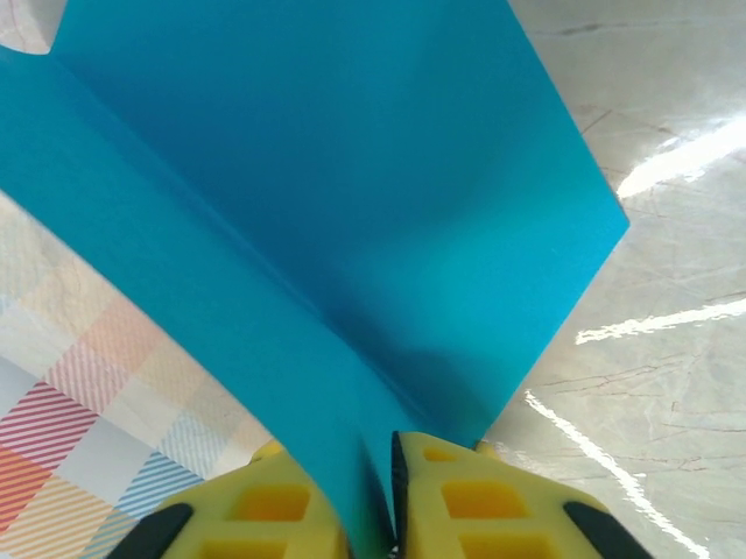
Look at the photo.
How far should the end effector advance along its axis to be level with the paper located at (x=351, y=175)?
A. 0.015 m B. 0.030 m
B
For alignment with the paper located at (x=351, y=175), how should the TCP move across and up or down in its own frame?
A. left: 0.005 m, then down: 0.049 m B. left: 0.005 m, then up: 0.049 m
B
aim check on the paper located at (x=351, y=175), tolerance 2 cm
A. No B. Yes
A
